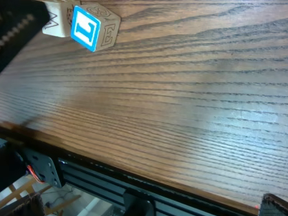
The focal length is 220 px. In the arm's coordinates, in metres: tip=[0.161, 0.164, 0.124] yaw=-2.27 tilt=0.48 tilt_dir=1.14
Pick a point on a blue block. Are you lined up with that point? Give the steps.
Blue block: at (87, 28)
Going straight down, the gripper lands at: (220, 90)
Gap right in the picture ≈ -0.118 m
Gap up in the picture ≈ 0.049 m
Picture right, in the arm's axes = (cos(yaw), sin(yaw)) = (cos(-2.27), sin(-2.27)) = (-0.644, -0.765)
Picture up, in the arm's axes = (-sin(yaw), cos(yaw)) = (0.765, -0.644)
Move = gap right * picture right + gap up * picture up = -0.118 * (-0.644, -0.765) + 0.049 * (0.765, -0.644) = (0.113, 0.059) m
Target = tip + move = (0.161, 0.164) + (0.113, 0.059) = (0.274, 0.223) m
Length of the move = sqrt(0.113^2 + 0.059^2) = 0.127 m
Lined up (within 0.02 m)? 0.127 >= 0.02, so no
